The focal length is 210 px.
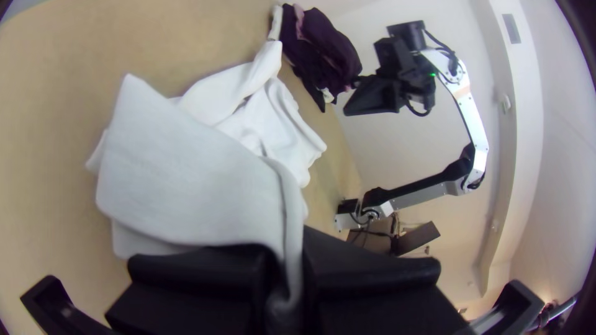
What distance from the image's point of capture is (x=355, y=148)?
1.878 metres

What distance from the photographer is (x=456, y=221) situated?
1.834 m

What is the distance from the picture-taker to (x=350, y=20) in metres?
1.348

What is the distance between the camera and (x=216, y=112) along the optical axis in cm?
26.2

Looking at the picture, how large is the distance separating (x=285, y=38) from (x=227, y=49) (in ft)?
0.569

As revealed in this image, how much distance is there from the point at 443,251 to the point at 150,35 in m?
3.146

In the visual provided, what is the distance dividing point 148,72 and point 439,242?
311.2cm

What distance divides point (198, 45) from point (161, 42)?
2.72 inches

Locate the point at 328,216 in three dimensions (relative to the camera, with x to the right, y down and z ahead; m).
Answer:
(0.115, 0.114, 0.529)

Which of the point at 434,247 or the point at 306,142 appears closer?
the point at 306,142

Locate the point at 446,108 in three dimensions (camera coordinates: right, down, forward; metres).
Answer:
(1.336, -0.519, 1.313)

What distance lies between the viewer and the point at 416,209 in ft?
6.459

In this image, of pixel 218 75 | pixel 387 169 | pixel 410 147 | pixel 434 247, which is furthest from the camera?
pixel 434 247

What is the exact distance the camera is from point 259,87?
0.339 meters

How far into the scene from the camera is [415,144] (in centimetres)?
160.7

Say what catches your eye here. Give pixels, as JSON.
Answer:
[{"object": "t-shirt", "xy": [185, 180]}]

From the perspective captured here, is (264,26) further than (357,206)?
No

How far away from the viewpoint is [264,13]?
0.460 meters
